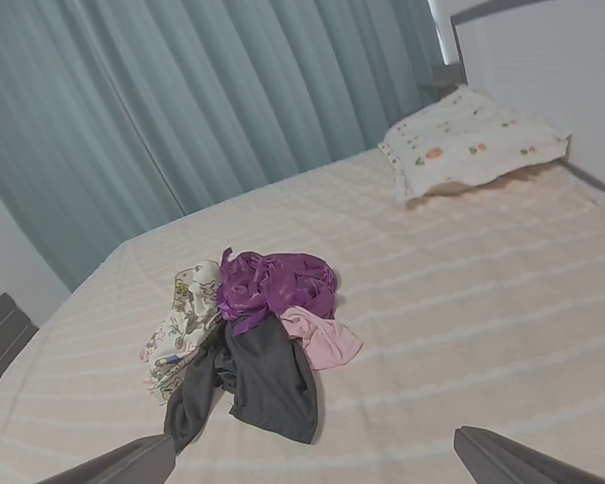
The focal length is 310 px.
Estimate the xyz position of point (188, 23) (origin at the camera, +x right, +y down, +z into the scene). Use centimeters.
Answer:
(-59.2, -115.9, 140.4)

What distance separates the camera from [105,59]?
1501 mm

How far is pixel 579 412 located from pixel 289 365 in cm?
37.3

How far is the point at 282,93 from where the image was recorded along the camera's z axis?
1.57 m

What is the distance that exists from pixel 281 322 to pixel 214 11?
1.64 m

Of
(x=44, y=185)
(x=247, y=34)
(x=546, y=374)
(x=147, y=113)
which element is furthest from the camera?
(x=44, y=185)

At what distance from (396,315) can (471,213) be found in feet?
1.08

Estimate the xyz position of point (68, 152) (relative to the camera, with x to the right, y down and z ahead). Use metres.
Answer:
(-1.625, -0.669, 1.829)

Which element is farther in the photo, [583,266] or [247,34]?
[247,34]

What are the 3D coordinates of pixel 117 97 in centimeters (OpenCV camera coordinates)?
(-109.6, -89.0, 162.3)

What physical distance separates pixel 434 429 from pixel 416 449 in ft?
0.10

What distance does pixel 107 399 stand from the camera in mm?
542

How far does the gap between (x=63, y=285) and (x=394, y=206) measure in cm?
300.0

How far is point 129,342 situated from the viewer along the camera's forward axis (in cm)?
70.7

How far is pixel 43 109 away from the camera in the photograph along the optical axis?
1665mm

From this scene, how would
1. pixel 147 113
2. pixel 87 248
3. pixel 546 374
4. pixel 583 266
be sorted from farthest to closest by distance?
pixel 87 248 > pixel 147 113 > pixel 583 266 > pixel 546 374

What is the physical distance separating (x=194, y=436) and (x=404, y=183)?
764 mm

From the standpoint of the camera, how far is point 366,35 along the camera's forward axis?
4.584 feet

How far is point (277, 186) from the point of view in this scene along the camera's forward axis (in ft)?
4.57

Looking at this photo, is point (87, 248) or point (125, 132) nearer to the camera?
point (125, 132)

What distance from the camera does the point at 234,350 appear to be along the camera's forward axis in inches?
18.31

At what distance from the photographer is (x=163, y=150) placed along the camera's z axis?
5.819 ft

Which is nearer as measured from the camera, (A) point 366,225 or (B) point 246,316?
(B) point 246,316
